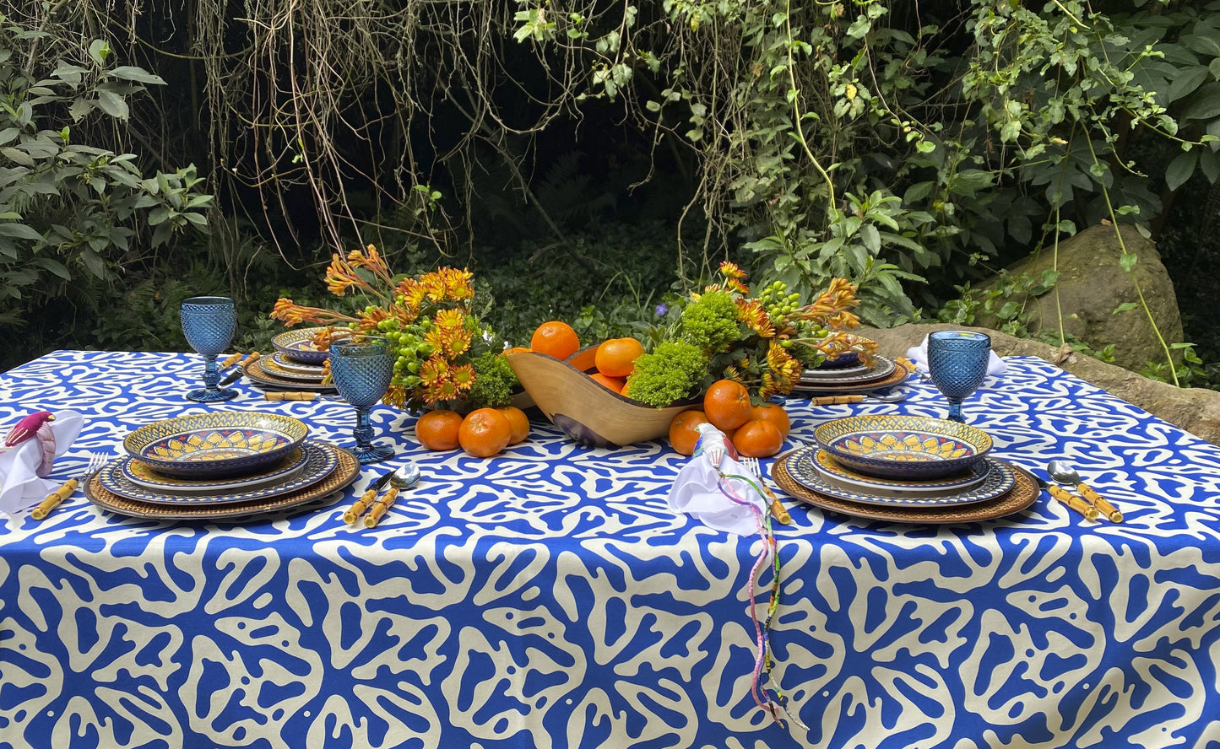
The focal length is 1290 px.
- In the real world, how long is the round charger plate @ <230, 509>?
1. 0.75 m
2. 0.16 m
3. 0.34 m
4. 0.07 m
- 3
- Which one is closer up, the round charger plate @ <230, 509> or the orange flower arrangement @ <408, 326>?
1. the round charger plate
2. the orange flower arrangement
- 1
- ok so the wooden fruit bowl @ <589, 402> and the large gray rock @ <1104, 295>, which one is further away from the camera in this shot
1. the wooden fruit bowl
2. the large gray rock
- 2
